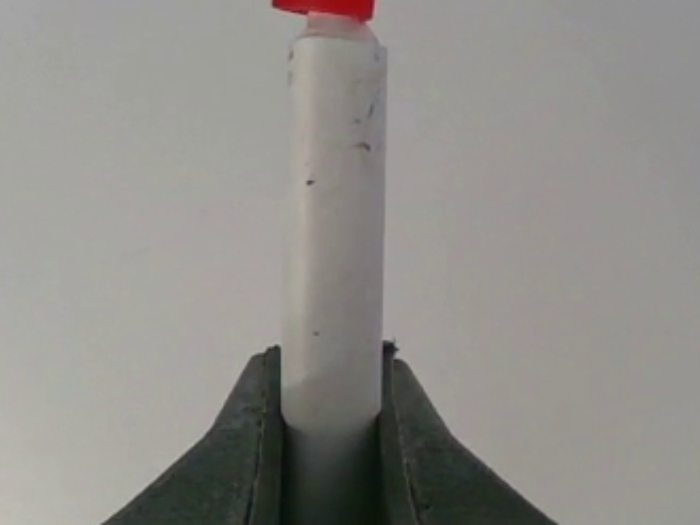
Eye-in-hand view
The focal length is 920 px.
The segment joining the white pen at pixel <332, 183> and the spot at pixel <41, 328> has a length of 300 mm.
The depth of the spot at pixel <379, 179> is 111 mm.
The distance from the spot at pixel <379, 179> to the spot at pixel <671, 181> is 307 mm.
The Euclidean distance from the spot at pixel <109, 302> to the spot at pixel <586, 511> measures 213 mm.
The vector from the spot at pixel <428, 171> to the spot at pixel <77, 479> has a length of 192 mm.
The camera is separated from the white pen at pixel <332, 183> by 108 mm.
